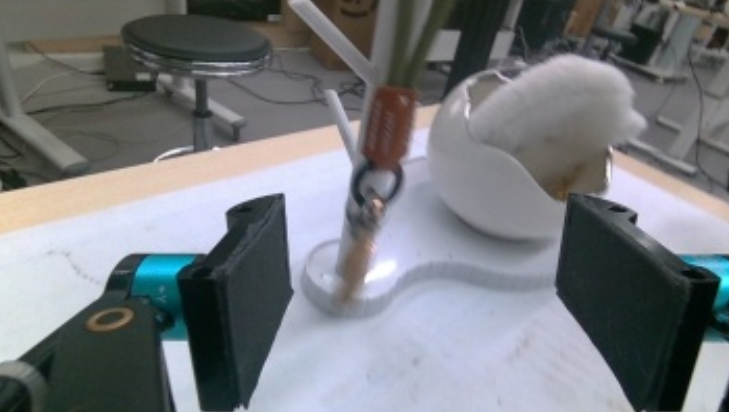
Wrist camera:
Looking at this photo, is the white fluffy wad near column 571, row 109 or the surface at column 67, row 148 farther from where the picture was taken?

The surface at column 67, row 148.

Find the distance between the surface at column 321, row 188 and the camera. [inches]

Around 14.8 in.

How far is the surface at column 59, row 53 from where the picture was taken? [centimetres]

Around 204.7 cm.

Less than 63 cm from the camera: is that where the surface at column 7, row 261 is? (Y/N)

Y.

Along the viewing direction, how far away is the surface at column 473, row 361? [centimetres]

Around 25.2 cm.

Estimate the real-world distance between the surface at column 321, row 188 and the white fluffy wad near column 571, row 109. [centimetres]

Around 19.7 cm.

